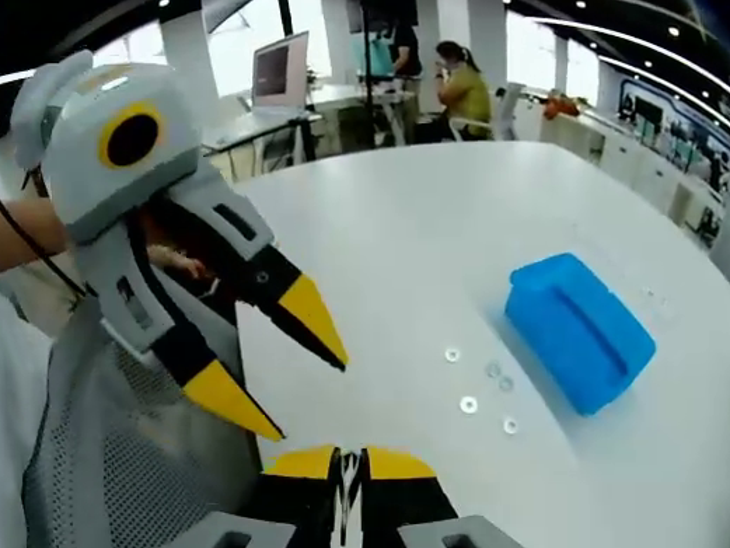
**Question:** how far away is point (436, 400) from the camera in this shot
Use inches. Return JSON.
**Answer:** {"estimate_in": 9.5}

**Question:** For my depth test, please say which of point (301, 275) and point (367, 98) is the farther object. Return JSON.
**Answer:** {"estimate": "point (367, 98)"}

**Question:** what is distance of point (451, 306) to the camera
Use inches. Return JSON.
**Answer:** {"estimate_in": 12.8}

